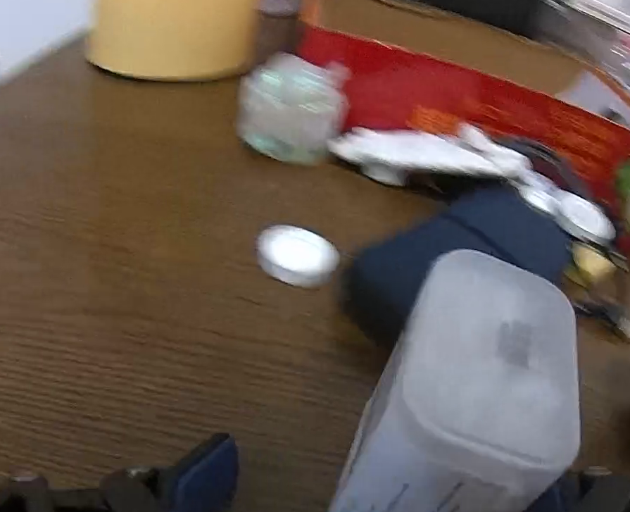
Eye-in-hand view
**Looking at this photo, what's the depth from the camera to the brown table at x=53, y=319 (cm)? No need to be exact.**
About 19 cm

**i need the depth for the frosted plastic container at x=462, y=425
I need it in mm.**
About 87 mm

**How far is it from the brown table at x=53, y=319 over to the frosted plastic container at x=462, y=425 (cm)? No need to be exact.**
About 17 cm

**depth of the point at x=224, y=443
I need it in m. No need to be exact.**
About 0.13 m

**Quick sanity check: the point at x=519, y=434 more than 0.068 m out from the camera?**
Yes

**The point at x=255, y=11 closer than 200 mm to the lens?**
No

